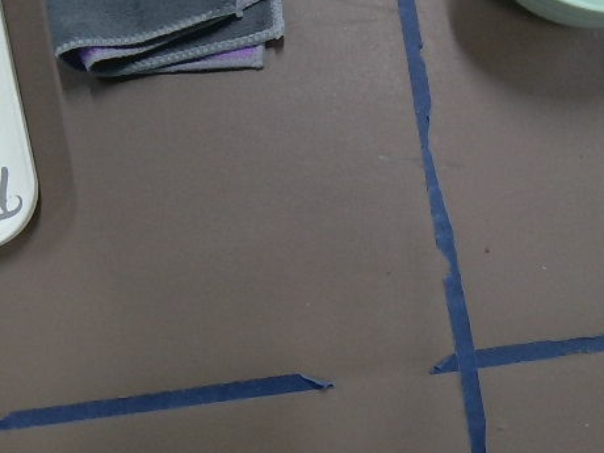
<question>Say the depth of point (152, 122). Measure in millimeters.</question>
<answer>~358 mm</answer>
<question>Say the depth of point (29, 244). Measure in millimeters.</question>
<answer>~349 mm</answer>
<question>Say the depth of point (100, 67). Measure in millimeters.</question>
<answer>~357 mm</answer>
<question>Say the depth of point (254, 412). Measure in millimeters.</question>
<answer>~330 mm</answer>
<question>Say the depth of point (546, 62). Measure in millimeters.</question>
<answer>~354 mm</answer>
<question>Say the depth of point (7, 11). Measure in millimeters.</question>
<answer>~373 mm</answer>
